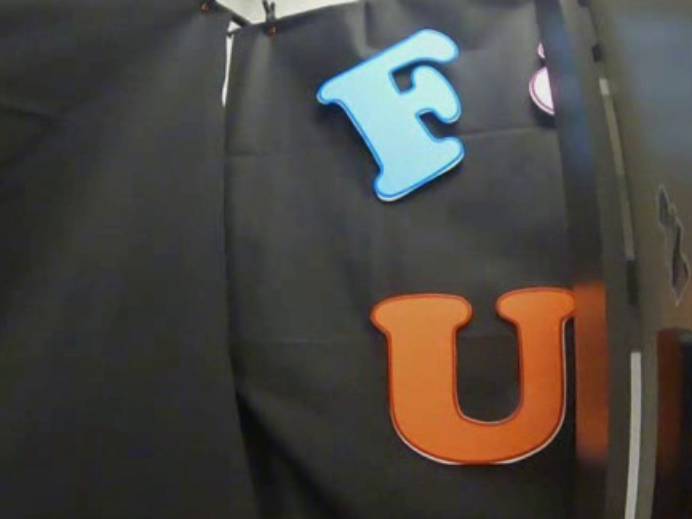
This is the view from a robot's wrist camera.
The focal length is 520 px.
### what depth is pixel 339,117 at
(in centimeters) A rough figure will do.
101 cm

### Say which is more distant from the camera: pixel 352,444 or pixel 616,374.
pixel 352,444

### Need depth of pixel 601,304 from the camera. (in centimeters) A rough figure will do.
32 cm

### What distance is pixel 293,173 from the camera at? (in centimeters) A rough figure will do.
102 cm

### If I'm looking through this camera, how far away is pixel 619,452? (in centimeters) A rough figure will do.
29 cm

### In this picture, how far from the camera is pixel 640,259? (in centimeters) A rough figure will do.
30 cm

